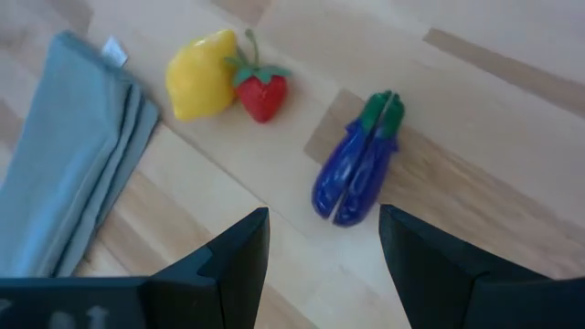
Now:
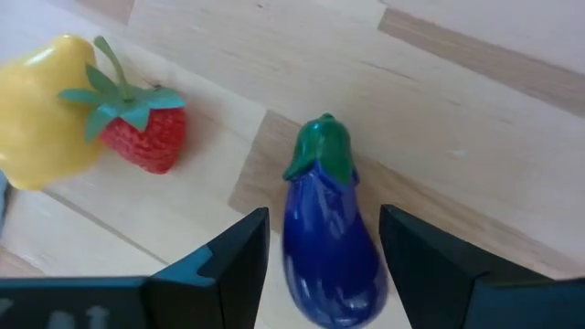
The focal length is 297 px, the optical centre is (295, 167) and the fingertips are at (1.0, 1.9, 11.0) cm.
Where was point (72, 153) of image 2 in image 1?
[216, 98]
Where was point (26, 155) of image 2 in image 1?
[188, 98]
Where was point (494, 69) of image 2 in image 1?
[503, 72]
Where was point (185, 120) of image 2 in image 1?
[286, 88]
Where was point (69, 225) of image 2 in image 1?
[188, 157]
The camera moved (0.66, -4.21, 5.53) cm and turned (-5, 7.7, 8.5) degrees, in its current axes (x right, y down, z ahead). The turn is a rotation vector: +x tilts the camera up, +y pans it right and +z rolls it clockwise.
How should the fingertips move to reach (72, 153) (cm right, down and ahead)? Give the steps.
Same point in image 1: (216, 98)
Lens distortion: small
Corrected for the turn = (216, 98) rotated by (5, -7.7, -8.5) degrees = (157, 83)
Shift in x = 157 - 72 = 85 px
Pixels from centre = 157 - 295 = -138 px
Depth = (focal length × move right - pixels from centre × move ahead) / shift = (297 × 0.66 - (-138) × 5.53) / 85 = (196.02 - (-763.14)) / 85 = 959.16 / 85 = 11.3 cm
Right of the camera = (x - centre x) × depth / focal length = (72 - 295) × 11.3 / 297 = -8.5 cm
Down from the camera = (y - centre y) × depth / focal length = (153 - 167) × 11.3 / 297 = -0.5 cm
Offset = (right, down, depth) - fingertips = (-8.5, -0.5, 11.3) - (1.0, 1.9, 11.0) = (-9.5, -2.4, 0.3) cm
Between the fingers? no
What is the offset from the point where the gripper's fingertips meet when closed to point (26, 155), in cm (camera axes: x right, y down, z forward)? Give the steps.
Same point in image 1: (188, 98)
Lens distortion: small
Corrected for the turn = (188, 98) rotated by (5, -7.7, -8.5) degrees = (125, 86)
Shift in x = 125 - 26 = 99 px
Pixels from centre = 125 - 295 = -170 px
Depth = (focal length × move right - pixels from centre × move ahead) / shift = (297 × 0.66 - (-170) × 5.53) / 99 = (196.02 - (-940.1)) / 99 = 1136.12 / 99 = 11.5 cm
Right of the camera = (x - centre x) × depth / focal length = (26 - 295) × 11.5 / 297 = -10.4 cm
Down from the camera = (y - centre y) × depth / focal length = (155 - 167) × 11.5 / 297 = -0.5 cm
Offset = (right, down, depth) - fingertips = (-10.4, -0.5, 11.5) - (1.0, 1.9, 11.0) = (-11.4, -2.4, 0.5) cm
Between the fingers? no
